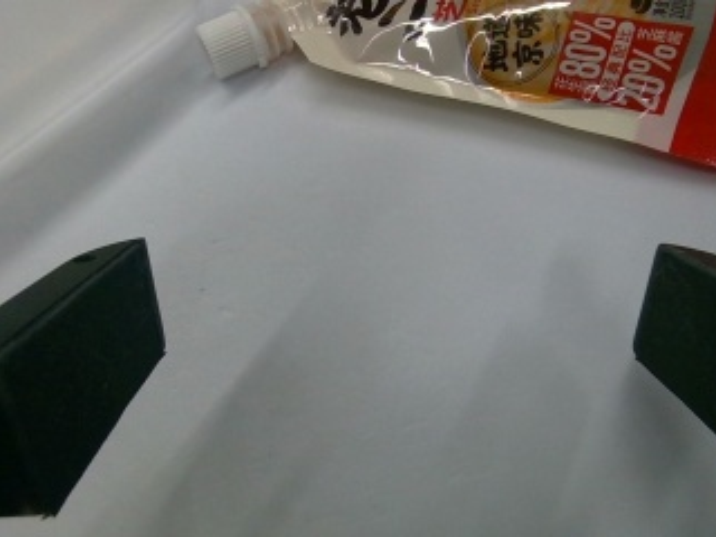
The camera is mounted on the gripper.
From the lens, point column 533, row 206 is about 0.130 m away.
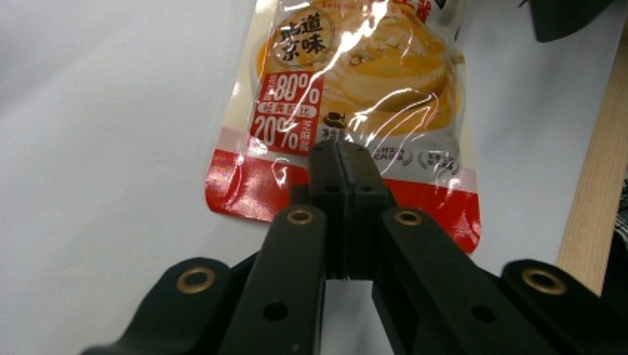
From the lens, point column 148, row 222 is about 0.101 m away.
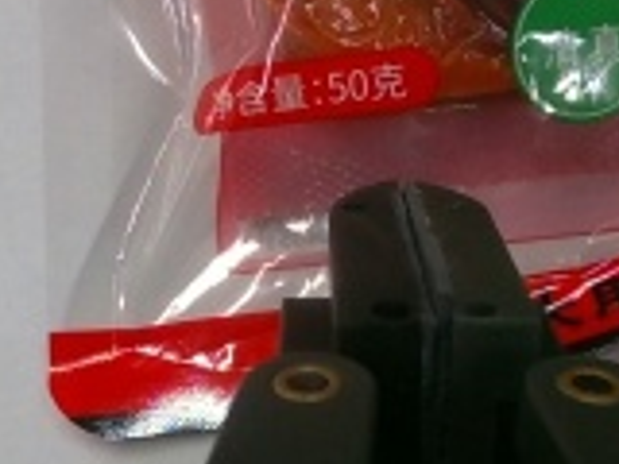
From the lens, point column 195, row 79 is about 0.119 m away.
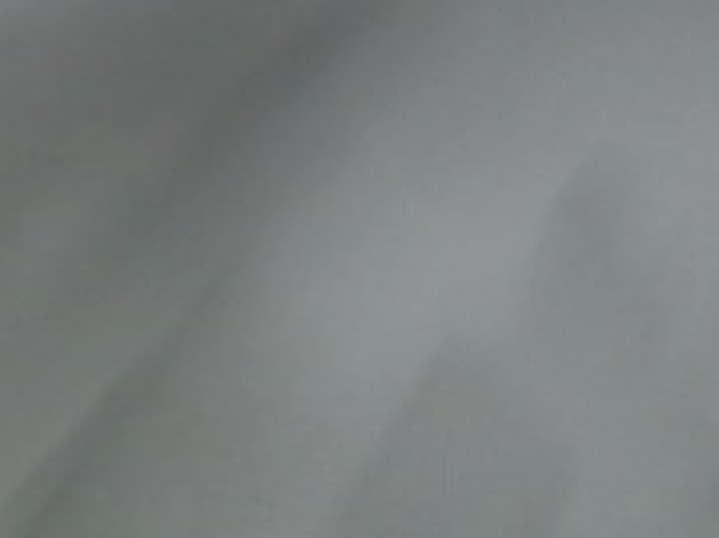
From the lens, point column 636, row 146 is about 0.147 m away.
